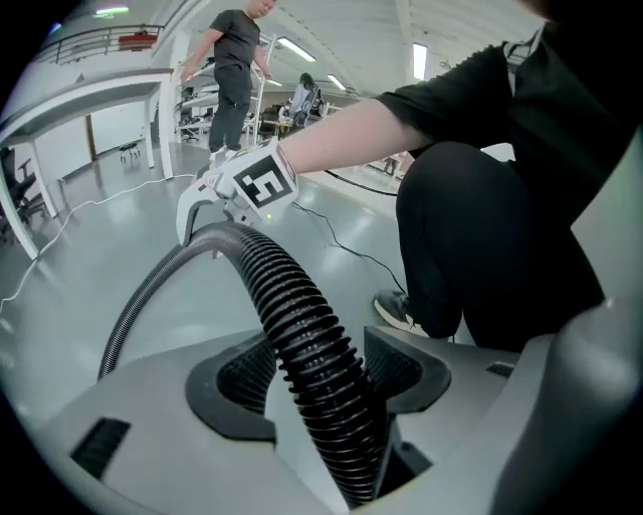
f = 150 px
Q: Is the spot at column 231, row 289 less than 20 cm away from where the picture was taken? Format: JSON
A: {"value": false}
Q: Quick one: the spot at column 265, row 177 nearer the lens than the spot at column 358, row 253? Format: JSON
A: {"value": true}
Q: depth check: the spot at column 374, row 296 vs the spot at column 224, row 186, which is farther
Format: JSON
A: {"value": "spot at column 374, row 296"}
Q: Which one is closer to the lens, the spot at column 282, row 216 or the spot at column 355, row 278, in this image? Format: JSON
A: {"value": "spot at column 355, row 278"}
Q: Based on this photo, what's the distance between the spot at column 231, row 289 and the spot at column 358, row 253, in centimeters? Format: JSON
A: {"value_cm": 51.1}
